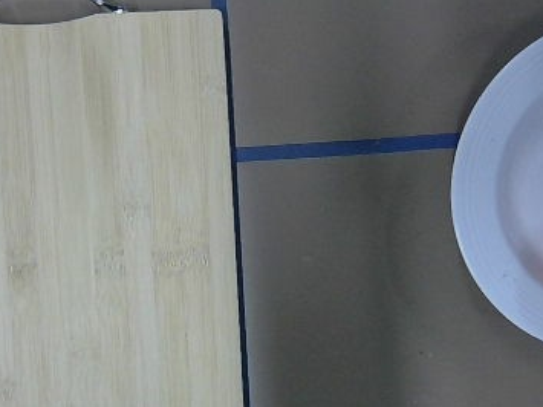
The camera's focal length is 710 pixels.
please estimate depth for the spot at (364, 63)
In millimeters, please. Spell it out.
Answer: four hundred seventy-nine millimetres
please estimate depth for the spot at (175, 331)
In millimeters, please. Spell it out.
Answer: four hundred eighty millimetres
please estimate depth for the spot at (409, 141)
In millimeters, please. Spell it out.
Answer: four hundred eighty-five millimetres
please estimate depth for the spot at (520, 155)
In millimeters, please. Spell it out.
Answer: four hundred seventy-three millimetres
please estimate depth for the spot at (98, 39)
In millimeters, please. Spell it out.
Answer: four hundred sixty-three millimetres
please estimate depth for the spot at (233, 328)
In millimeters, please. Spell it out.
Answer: four hundred eighty-three millimetres
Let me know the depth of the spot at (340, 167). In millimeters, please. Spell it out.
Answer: four hundred eighty-four millimetres
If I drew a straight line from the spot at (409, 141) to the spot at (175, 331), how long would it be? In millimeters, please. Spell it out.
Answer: two hundred five millimetres
